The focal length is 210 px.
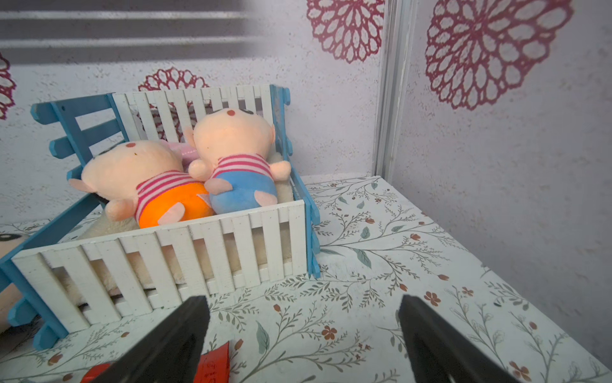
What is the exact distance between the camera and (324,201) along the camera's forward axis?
1.463 ft

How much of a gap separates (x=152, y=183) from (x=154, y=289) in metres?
0.117

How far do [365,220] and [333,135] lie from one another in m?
0.235

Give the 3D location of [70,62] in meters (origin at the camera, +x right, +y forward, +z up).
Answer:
(-0.435, 0.385, 0.222)

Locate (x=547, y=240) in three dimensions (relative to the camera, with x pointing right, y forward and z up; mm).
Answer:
(283, 255, -54)

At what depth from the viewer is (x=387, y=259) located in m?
0.306

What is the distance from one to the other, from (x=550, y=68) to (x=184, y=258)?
44.0 centimetres

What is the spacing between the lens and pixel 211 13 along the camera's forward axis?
39.6 cm

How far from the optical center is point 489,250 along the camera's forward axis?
324mm

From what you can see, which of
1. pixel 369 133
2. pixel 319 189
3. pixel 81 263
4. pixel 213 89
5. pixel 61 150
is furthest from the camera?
pixel 369 133

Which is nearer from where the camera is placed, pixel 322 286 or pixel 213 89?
pixel 322 286

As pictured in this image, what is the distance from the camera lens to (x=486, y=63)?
0.297 m

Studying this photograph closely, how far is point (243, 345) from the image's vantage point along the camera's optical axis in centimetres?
21.7

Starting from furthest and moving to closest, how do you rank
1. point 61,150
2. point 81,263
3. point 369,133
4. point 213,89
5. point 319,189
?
point 369,133 → point 319,189 → point 213,89 → point 61,150 → point 81,263

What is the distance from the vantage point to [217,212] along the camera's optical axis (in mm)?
269

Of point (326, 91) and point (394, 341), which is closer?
point (394, 341)

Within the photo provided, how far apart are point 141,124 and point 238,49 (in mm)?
235

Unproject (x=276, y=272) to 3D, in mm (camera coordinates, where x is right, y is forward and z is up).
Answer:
(-38, 274, -96)

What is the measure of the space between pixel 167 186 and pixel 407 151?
466mm

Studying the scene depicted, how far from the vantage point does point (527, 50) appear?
0.251m

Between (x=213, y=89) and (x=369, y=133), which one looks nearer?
(x=213, y=89)

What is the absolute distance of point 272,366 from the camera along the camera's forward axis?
0.657ft

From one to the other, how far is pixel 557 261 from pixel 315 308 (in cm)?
28.0
